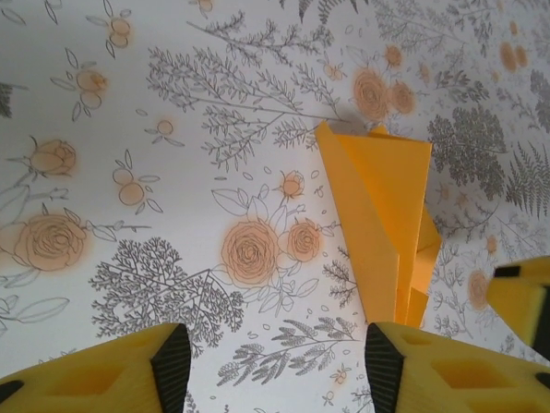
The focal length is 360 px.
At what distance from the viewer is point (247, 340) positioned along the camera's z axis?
213 mm

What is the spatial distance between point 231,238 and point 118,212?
0.214 ft

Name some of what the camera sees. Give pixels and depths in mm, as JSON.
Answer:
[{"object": "paper plane", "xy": [383, 216], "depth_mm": 241}]

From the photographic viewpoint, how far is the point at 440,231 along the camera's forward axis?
1.090ft

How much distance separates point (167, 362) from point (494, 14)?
1.809ft

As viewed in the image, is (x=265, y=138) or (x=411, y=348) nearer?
(x=411, y=348)

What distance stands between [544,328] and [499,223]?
0.758 ft

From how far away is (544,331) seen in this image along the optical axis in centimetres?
19.3

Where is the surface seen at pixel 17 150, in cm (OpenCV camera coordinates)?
(-11.8, -2.6, 16.2)

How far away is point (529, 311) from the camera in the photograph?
0.650 feet

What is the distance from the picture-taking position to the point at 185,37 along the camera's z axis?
21.5 cm

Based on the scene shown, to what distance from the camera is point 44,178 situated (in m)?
0.167

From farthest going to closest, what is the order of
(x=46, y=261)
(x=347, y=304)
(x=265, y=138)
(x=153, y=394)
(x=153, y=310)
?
(x=347, y=304), (x=265, y=138), (x=153, y=310), (x=46, y=261), (x=153, y=394)

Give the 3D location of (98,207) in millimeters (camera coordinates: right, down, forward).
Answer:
(-88, 0, 178)

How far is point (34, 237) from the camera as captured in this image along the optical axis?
6.36 inches

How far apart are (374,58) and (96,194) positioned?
0.251 metres

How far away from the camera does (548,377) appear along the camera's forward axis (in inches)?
2.45

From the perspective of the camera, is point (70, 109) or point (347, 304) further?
point (347, 304)
